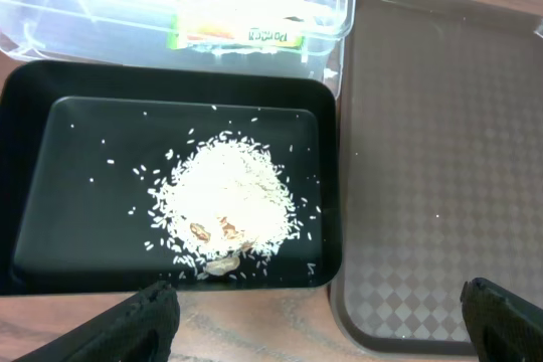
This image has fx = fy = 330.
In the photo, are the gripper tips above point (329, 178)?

no

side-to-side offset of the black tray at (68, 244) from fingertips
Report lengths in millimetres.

left by 203 mm

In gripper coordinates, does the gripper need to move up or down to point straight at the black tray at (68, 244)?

down

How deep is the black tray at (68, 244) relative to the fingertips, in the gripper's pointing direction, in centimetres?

14.3 cm

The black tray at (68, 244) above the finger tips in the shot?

yes

